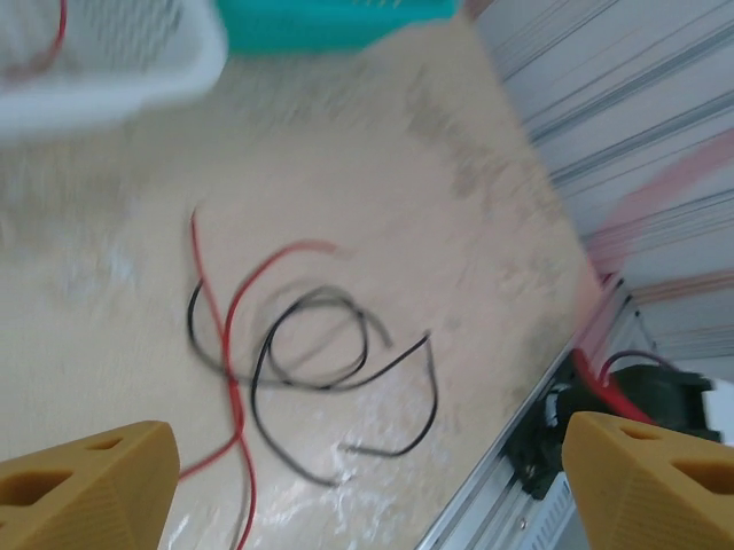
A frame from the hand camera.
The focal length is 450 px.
[request] If the camera-carrying gripper advances 20 in, do the fingertips travel past the point even with the teal basket near (260, 25)?
[a] No
[b] Yes
[reply] b
[request] In which vertical direction within the image would the gripper move toward the white basket near (133, 56)?
[a] down
[b] up
[reply] b
[request] Seen from the wrist camera, is moving the white basket near (133, 56) toward the teal basket near (260, 25) a move to the right or to the left?
[a] left
[b] right
[reply] b
